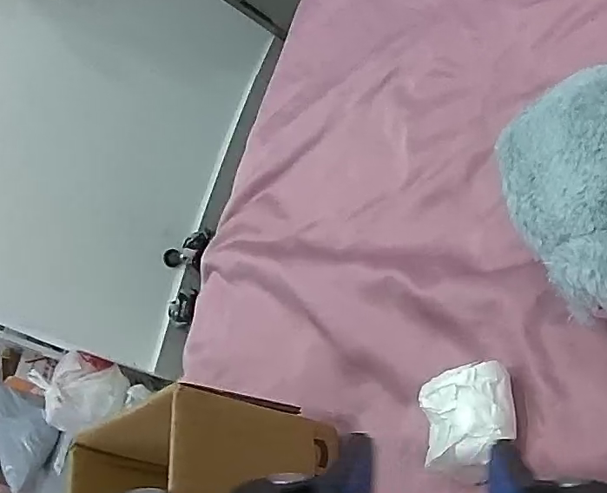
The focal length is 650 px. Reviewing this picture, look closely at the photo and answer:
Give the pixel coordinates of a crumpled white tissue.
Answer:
(465, 417)

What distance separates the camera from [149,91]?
147.0cm

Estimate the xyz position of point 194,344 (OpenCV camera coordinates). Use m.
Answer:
(-0.083, 0.072, 0.484)

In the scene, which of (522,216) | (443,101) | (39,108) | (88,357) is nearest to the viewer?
(522,216)

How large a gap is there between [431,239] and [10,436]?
2061 millimetres

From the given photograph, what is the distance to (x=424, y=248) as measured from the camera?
320mm

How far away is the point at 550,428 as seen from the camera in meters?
0.224

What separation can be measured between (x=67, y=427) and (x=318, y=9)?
45.84 inches

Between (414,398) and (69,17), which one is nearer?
(414,398)

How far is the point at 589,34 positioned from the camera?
0.288 m

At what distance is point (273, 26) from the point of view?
1.659 metres

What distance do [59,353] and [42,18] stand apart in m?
0.797

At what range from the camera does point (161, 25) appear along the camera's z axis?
4.886 feet

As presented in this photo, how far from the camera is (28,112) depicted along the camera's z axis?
51.26 inches

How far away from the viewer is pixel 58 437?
79.14 inches

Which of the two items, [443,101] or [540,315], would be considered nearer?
[540,315]

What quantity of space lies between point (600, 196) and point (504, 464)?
0.327 ft

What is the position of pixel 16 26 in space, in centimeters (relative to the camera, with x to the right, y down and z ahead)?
(-65.1, -48.4, 127.9)
